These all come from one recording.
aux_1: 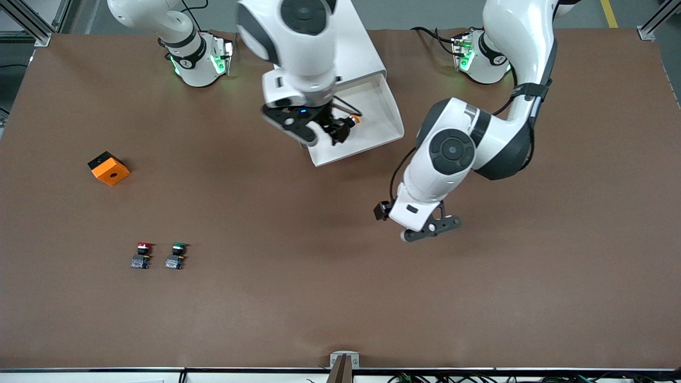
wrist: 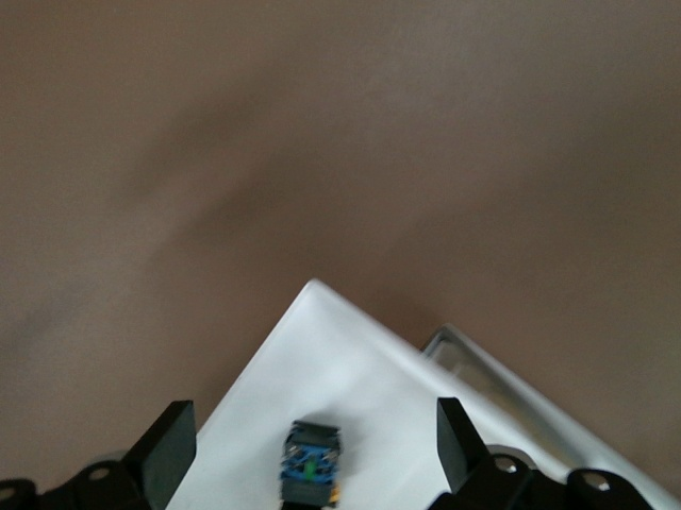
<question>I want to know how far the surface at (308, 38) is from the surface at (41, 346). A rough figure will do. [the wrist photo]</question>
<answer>474 millimeters.</answer>
